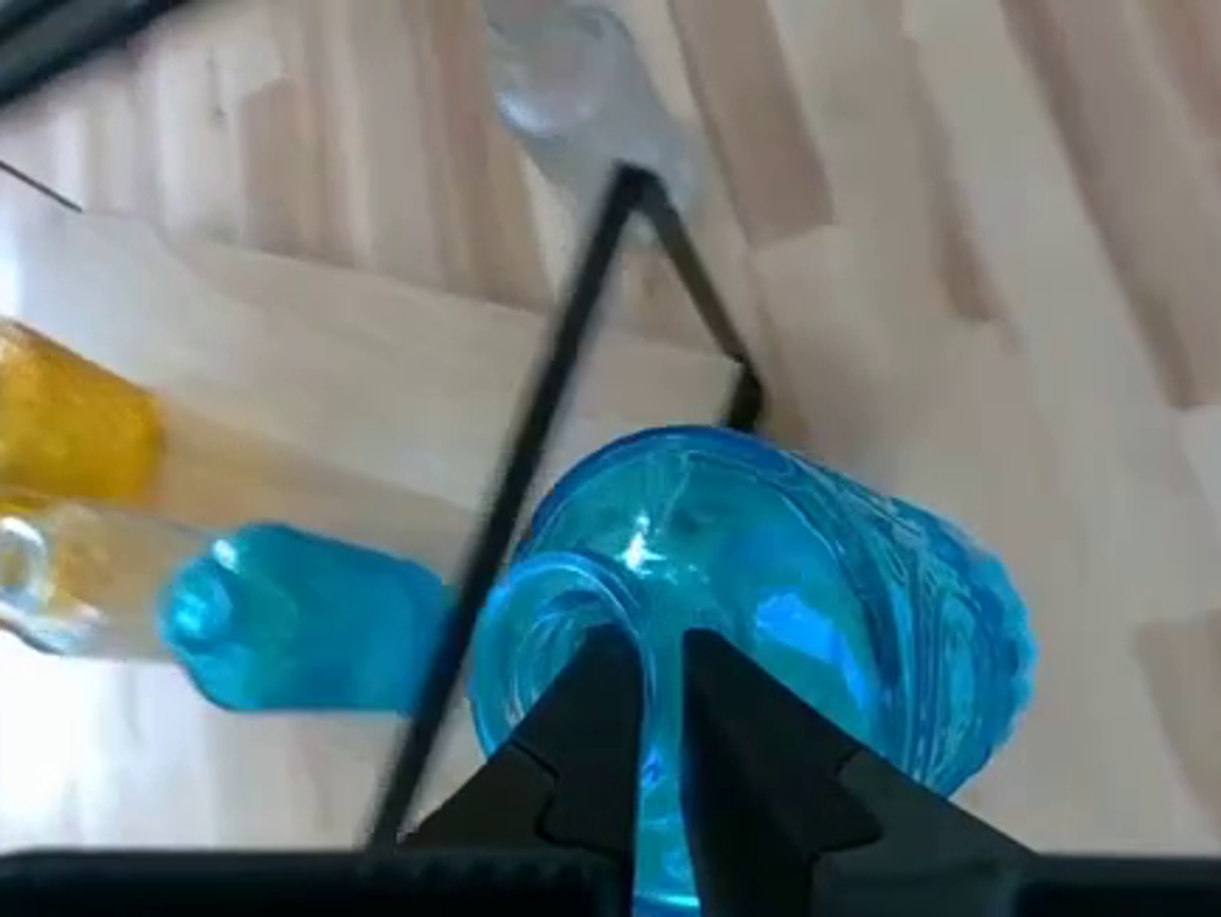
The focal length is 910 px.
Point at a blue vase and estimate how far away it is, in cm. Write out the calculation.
Position in the image: (299, 617)
Opposite edges: (275, 706), (321, 537)
Span in pixels = sqrt((321 - 275)^2 + (706 - 537)^2) = 175 px
Real span ≈ 5.6 cm
Depth = focal length * real span / span in pixels = 910 * 5.6 / 175 = 29.1 cm
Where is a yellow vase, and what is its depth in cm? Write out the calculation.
Position in the image: (23, 420)
Opposite edges: (8, 486), (30, 330)
Span in pixels = sqrt((30 - 8)^2 + (486 - 330)^2) = 158 px
Real span ≈ 6.6 cm
Depth = focal length * real span / span in pixels = 910 * 6.6 / 158 = 38.0 cm
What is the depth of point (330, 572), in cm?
29.7
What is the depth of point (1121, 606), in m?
0.320
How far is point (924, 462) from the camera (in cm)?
35.4
